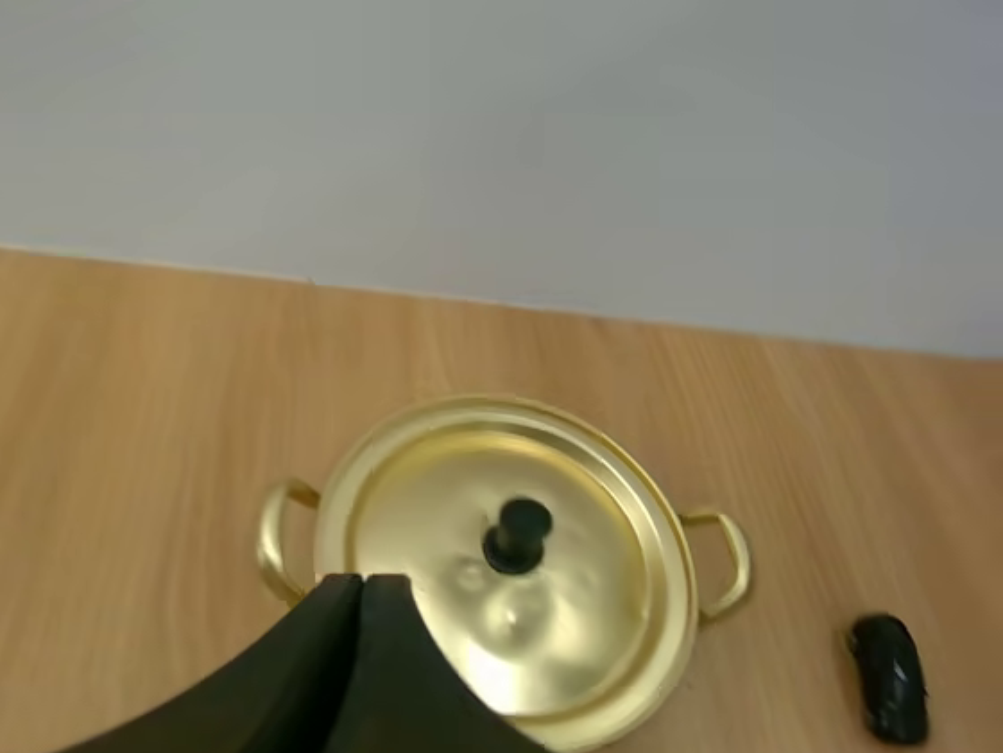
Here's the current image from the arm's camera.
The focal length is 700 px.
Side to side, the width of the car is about 33mm.
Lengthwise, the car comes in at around 66mm.
